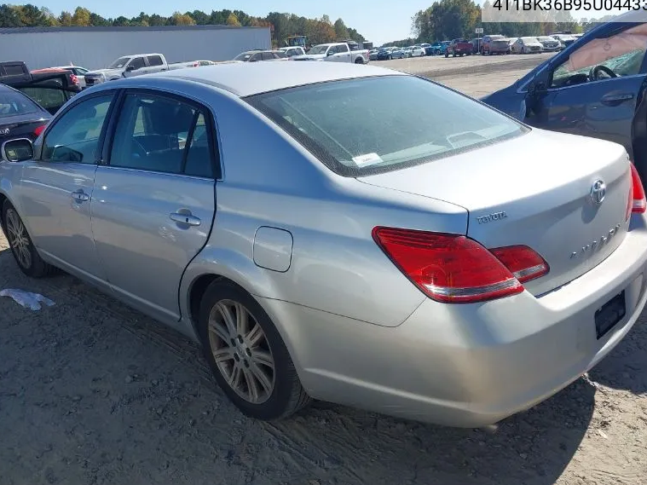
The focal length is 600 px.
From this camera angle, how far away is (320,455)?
2661 mm

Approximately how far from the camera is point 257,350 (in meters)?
2.75

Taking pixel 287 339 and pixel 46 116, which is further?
pixel 46 116

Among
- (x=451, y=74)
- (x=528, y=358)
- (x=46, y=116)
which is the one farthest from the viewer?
(x=451, y=74)

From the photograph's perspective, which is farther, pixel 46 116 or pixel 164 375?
pixel 46 116

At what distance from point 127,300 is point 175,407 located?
824mm

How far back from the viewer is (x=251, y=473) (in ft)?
8.44

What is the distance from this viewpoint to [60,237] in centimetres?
407

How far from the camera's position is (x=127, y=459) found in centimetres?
271

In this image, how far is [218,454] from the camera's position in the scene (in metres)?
2.70

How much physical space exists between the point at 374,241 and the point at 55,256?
118 inches

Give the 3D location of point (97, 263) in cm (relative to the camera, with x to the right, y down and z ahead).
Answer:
(-140, 13, 371)

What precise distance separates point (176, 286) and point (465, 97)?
1952mm

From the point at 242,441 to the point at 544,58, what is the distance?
135 ft

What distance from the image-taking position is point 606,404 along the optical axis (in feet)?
9.34

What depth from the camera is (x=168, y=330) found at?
12.9 feet

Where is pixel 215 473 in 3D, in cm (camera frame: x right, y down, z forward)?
(-47, 100, 259)

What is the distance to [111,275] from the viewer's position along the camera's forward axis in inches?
142

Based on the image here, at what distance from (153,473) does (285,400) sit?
25.7 inches

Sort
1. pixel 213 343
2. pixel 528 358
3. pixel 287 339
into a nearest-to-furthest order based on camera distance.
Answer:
pixel 528 358 → pixel 287 339 → pixel 213 343

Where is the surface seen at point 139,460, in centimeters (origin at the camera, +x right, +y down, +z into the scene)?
(-83, 99, 270)

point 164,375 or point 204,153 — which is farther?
point 164,375

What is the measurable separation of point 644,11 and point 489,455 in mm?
4534
